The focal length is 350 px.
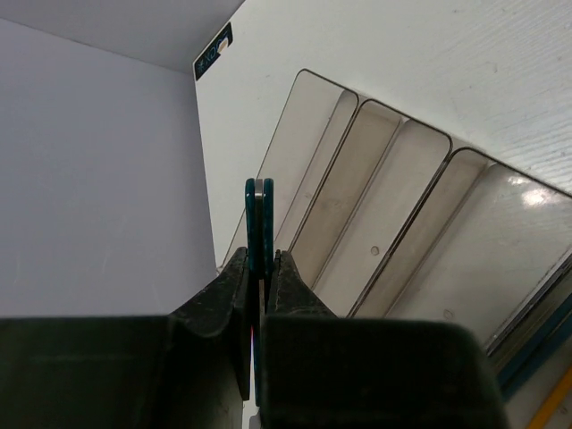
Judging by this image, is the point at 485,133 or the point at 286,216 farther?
the point at 286,216

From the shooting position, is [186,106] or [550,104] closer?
[550,104]

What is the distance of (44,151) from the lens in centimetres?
44.4

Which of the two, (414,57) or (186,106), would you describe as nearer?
(414,57)

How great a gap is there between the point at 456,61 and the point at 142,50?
466mm

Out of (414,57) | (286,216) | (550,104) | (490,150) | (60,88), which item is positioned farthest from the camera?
(60,88)

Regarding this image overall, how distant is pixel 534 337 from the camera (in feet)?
0.72

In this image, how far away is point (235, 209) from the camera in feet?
1.57

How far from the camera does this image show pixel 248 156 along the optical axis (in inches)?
18.06

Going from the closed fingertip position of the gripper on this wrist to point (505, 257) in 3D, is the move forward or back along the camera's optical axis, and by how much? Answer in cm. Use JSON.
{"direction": "forward", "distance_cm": 8.5}

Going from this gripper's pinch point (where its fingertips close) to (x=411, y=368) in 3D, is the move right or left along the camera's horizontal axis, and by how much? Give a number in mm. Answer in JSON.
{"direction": "right", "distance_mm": 17}

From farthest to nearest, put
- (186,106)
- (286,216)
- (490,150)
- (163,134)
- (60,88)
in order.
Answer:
(186,106) > (163,134) > (60,88) > (286,216) > (490,150)

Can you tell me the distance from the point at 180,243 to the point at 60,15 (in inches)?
13.57

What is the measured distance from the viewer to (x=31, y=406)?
0.097 feet

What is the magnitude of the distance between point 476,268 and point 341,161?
15.1 cm

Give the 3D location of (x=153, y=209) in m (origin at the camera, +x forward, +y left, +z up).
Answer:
(0.517, 0.186, 0.012)

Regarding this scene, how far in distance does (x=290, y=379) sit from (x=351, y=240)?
12.12 inches

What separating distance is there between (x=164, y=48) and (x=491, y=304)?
55.1 centimetres

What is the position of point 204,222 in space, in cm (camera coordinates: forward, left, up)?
(56.3, 12.0, -0.7)

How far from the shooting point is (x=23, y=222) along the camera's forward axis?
1.355 feet

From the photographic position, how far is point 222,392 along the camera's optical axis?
0.06 m

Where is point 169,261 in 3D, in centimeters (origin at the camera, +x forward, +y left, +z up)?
(51.3, 16.1, -6.4)

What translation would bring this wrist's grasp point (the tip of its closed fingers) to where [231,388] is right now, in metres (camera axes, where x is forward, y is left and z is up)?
(-0.080, 0.004, -0.017)

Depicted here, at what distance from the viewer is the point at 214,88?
52.6 centimetres

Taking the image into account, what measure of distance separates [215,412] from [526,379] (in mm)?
241

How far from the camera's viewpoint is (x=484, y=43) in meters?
0.25

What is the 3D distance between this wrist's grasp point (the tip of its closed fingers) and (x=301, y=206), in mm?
235
